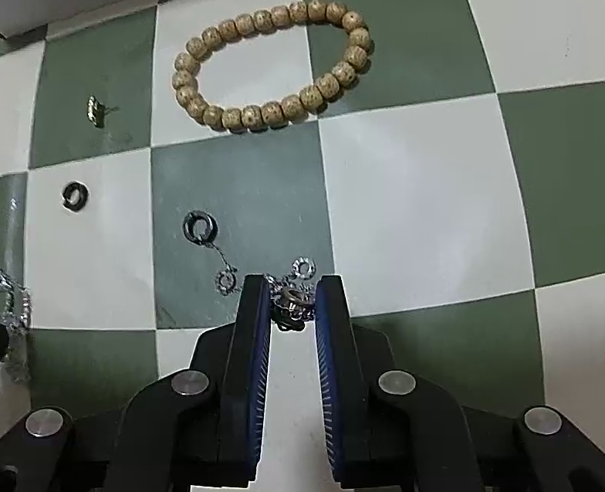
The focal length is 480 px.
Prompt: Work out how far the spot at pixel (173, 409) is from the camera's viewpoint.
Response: approximately 2.8 inches

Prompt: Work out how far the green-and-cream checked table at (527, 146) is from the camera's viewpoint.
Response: approximately 6.7 inches

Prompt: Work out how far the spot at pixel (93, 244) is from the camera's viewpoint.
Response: approximately 7.8 inches

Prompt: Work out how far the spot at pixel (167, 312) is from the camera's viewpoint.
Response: approximately 7.4 inches

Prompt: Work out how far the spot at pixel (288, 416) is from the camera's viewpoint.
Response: approximately 6.9 inches

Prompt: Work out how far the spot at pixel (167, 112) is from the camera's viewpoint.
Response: approximately 7.9 inches

